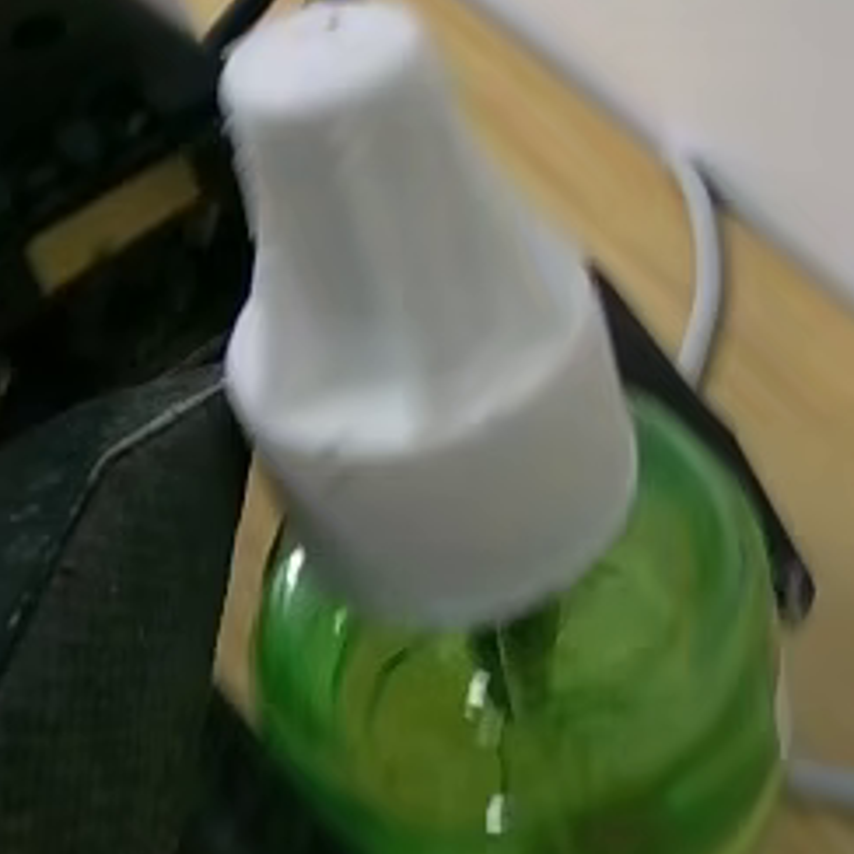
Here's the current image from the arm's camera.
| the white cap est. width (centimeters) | 2.4 |
